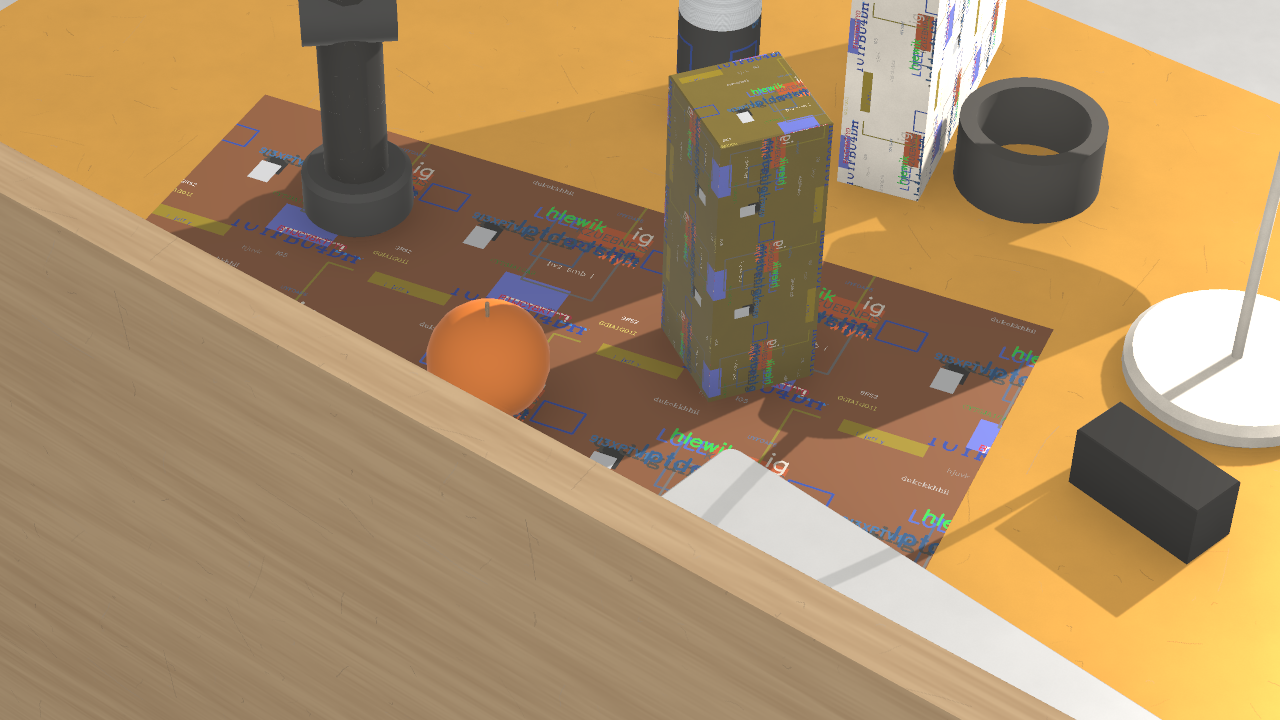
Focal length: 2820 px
Q: I need to know which of the spot at [398, 590] and the spot at [602, 74] is farther from the camera.
A: The spot at [602, 74]
Q: I need to know which of the spot at [689, 360] and the spot at [33, 431] is farther from the camera.
A: The spot at [689, 360]
Q: I need to know which of the spot at [710, 29] and the box seen at [1154, 482] is farther from the camera.
A: The spot at [710, 29]
Q: Tell me the distance between the camera and the spot at [649, 198]. (in m)
A: About 1.87 m
